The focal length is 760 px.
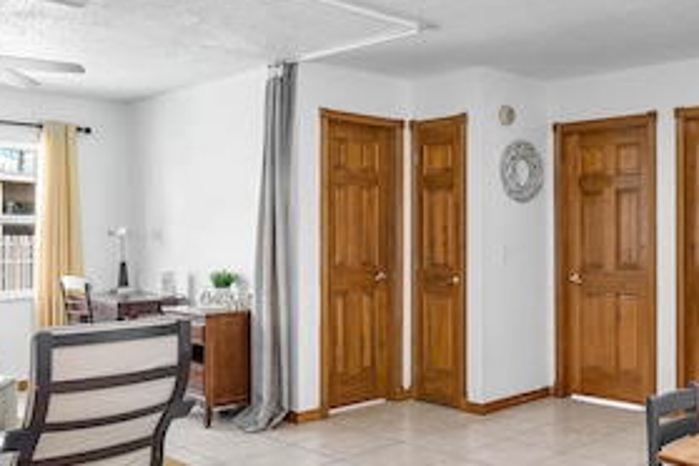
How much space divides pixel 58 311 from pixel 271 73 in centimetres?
306

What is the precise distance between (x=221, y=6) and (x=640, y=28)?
234cm

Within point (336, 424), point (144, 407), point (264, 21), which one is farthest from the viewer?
point (336, 424)

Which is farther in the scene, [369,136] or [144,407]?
[369,136]

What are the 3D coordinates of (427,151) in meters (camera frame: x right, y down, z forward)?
(0.63, -0.64, 6.02)

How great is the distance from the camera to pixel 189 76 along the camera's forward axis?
20.9 ft

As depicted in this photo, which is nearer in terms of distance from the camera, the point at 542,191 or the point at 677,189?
the point at 677,189

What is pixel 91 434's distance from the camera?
339cm

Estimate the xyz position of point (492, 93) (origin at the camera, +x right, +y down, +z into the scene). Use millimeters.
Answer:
(1065, -1028, 5552)

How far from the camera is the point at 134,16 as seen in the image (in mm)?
4628

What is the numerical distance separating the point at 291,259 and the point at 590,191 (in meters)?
2.28

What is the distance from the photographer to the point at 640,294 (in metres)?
5.28

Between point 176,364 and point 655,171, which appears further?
point 655,171

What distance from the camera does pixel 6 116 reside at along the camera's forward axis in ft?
23.4

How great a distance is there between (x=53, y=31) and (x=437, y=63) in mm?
2376

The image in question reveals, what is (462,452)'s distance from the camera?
4.55m

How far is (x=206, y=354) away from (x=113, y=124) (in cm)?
299

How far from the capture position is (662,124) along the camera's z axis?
5.11m

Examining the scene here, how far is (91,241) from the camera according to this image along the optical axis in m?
7.53

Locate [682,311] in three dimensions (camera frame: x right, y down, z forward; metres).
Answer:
(2.32, 0.56, 4.98)

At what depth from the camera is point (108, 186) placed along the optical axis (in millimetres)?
7614

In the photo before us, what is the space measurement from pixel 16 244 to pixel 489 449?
472 cm

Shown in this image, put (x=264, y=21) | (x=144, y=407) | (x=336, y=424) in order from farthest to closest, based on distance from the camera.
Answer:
(x=336, y=424) → (x=264, y=21) → (x=144, y=407)
